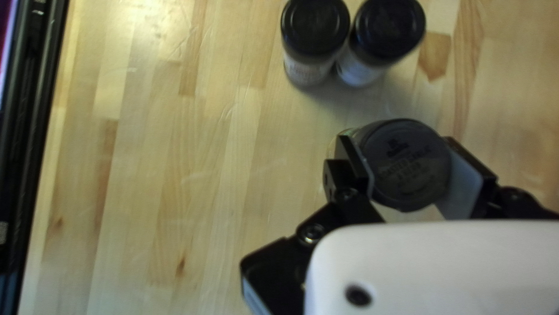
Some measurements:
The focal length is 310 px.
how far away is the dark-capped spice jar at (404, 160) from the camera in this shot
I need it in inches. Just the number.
5.6

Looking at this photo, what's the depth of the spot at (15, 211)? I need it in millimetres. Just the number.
316

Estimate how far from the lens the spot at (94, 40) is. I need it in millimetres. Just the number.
309

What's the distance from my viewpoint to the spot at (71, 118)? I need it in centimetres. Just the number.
31.2

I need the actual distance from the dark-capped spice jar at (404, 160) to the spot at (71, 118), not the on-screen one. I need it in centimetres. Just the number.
31.9

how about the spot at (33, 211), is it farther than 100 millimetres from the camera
yes

